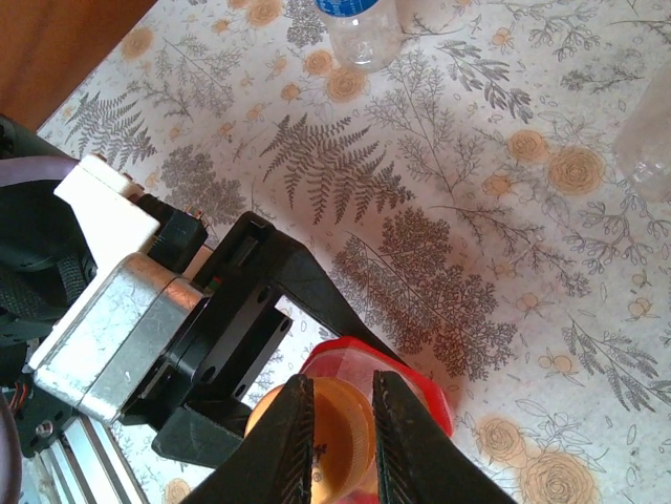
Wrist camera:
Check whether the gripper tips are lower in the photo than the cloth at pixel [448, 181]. yes
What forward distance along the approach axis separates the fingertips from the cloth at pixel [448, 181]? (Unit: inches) about 10.0 inches
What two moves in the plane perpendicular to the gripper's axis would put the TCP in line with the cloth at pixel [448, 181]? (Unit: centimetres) 8.8 centimetres right, 2.4 centimetres down
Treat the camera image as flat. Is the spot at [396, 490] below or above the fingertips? below
